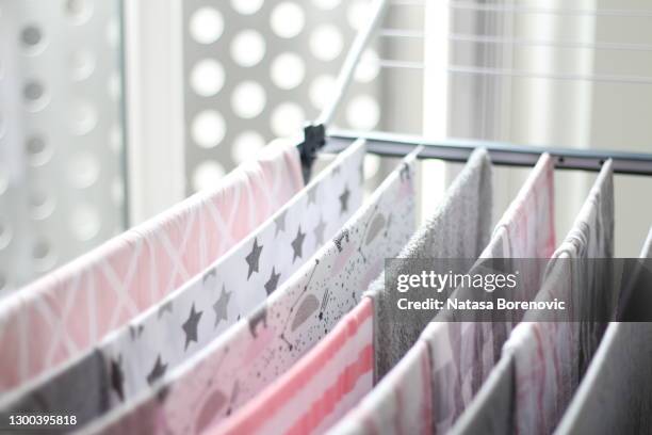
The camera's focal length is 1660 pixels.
<question>Guess how far the hanging laundry at pixel (435,241) is from the lens. Measure in feet. Use a full sentence.</question>
<answer>The distance between the lens and the hanging laundry at pixel (435,241) is 4.3 feet.</answer>
